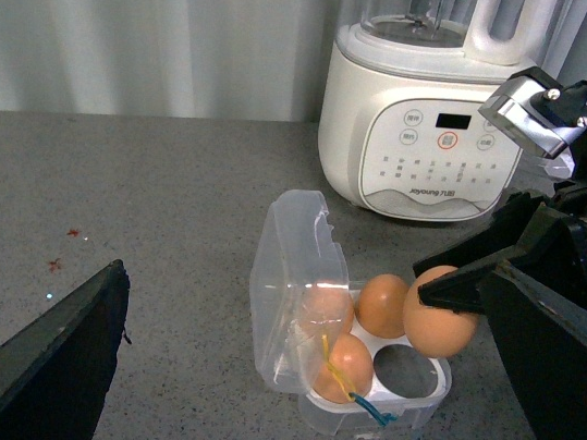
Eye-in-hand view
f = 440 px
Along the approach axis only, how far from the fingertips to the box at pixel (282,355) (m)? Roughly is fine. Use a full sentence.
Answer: Measured along the approach axis, the fingertips are short of the box at pixel (282,355) by 0.08 metres.
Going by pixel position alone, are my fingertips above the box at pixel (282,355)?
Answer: Yes.
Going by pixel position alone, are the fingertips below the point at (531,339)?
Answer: No.
